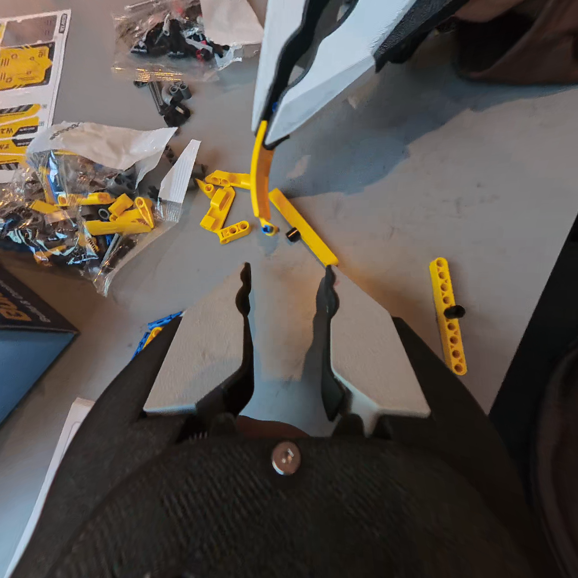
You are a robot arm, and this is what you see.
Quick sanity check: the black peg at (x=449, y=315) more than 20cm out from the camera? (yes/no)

No.

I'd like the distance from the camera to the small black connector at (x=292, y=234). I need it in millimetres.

167

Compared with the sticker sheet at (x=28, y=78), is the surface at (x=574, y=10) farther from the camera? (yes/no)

No.

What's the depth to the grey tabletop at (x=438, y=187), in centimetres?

17.5

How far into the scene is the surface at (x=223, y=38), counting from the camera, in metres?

0.183

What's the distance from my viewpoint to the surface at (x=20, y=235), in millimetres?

162

